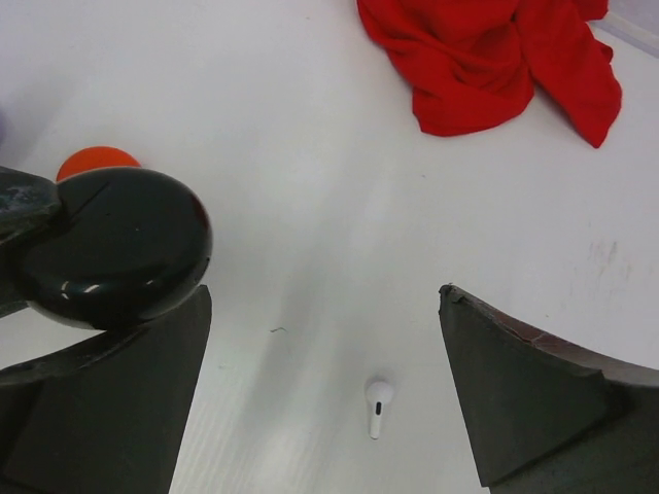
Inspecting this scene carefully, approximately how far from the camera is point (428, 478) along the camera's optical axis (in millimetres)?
244

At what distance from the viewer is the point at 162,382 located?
0.106 m

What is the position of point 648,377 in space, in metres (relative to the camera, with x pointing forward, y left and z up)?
(0.068, -0.054, -0.022)

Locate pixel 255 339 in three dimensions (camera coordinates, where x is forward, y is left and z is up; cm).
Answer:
(24.5, 4.5, -5.5)

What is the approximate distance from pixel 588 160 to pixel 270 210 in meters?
0.280

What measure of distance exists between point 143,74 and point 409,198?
0.207 m

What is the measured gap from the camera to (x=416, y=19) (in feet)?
0.980

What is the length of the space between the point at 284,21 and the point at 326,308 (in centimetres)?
22.8

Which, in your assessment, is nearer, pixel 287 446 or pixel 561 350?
pixel 561 350

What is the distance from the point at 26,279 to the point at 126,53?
25.1cm

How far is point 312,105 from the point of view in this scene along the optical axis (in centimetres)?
30.0

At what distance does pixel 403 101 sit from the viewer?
31.9 cm

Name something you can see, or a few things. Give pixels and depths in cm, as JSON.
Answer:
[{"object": "table", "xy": [309, 154], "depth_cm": 28.8}, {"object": "glossy black charging case", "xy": [118, 247], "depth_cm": 9.2}]

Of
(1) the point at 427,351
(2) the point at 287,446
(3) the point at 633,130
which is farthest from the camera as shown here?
(3) the point at 633,130

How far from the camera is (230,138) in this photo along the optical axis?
278 millimetres

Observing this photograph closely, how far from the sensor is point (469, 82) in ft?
1.032

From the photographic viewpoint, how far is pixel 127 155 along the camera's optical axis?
0.798 ft

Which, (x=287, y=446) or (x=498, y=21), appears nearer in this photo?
(x=287, y=446)
